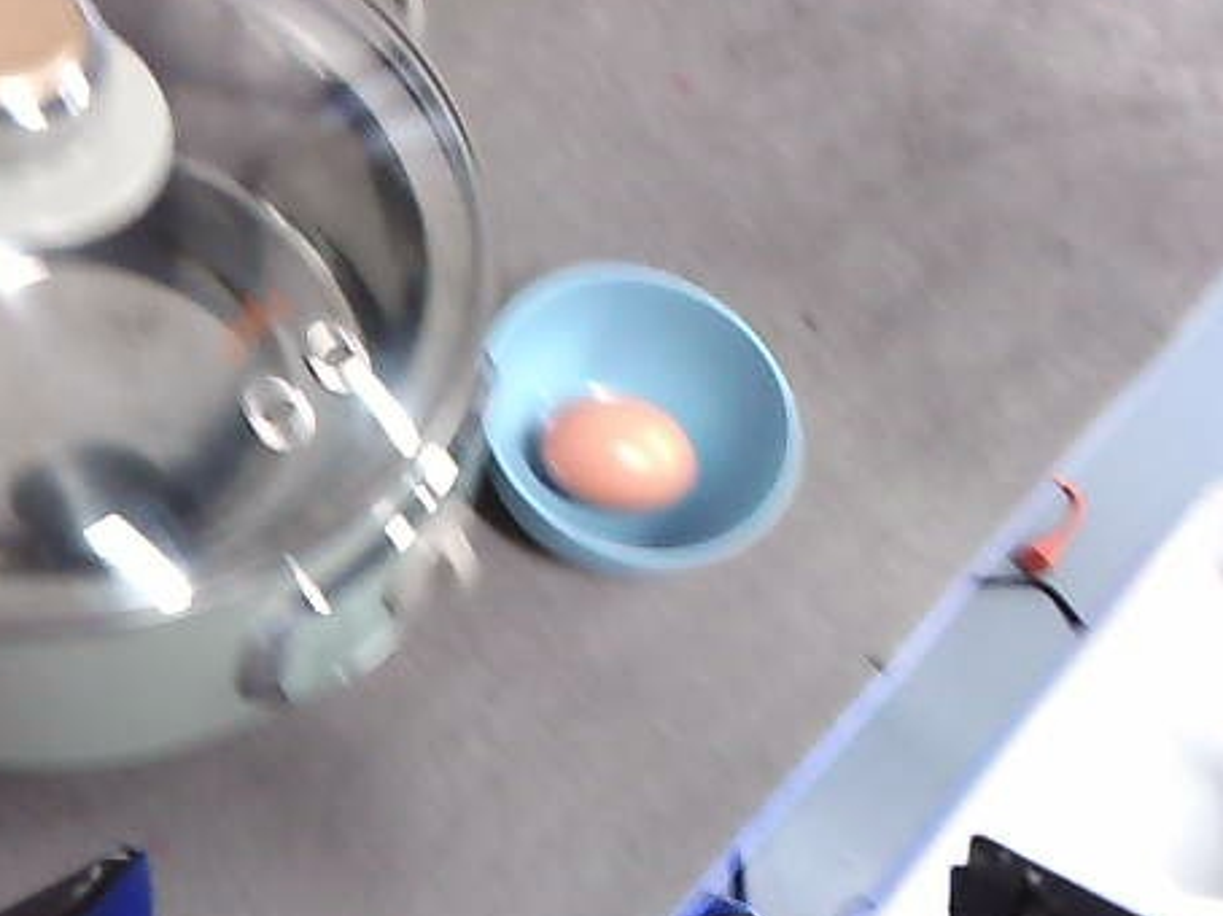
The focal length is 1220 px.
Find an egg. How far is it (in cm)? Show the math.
Pixel: (618, 451)
Endpoints: (542, 453), (696, 453)
Span in pixels = 696 - 542 = 154 px
Physical span ≈ 5.9 cm
Depth = focal length × physical span / span in pixels = 1220 × 5.9 / 154 = 46.7 cm
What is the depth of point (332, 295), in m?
0.394
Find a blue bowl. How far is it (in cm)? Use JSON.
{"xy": [593, 330], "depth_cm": 46.0}
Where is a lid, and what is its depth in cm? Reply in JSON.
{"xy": [79, 303], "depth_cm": 40.9}
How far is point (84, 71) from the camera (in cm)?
26.8
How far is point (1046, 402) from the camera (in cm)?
55.0
